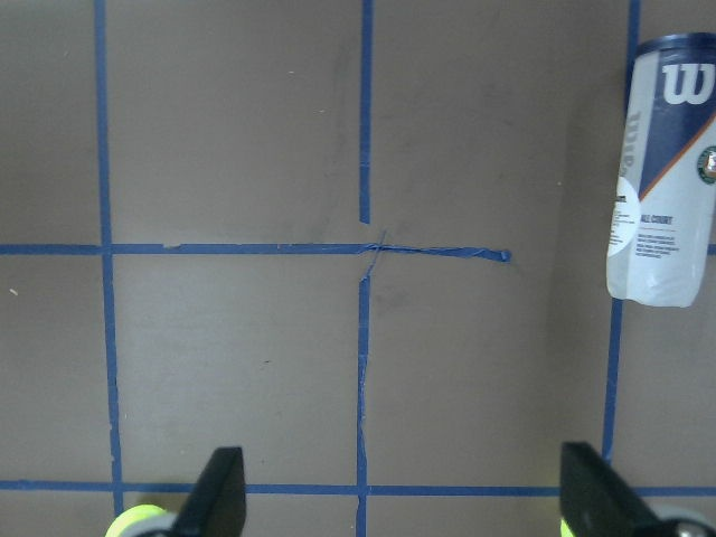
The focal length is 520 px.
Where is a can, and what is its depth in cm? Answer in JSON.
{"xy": [657, 251], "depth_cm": 41.7}
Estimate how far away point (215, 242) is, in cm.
48.8
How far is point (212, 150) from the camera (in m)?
0.478
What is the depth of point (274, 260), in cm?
48.8
